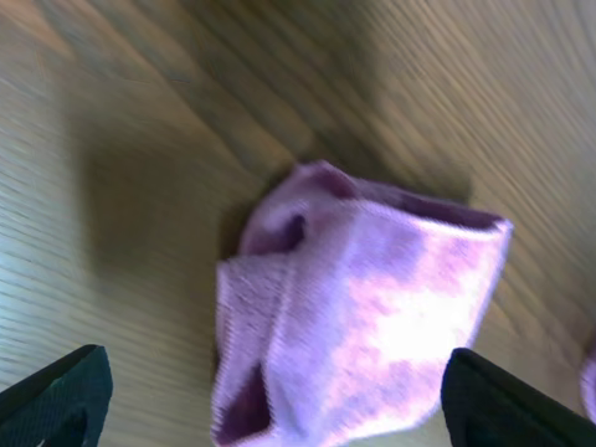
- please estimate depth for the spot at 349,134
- Close to 213 mm.
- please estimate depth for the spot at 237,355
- Close to 164 mm.
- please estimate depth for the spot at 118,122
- Close to 154 mm.
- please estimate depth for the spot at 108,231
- Close to 158 mm.
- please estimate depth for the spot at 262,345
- Close to 163 mm.
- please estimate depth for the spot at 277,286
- Close to 160 mm.
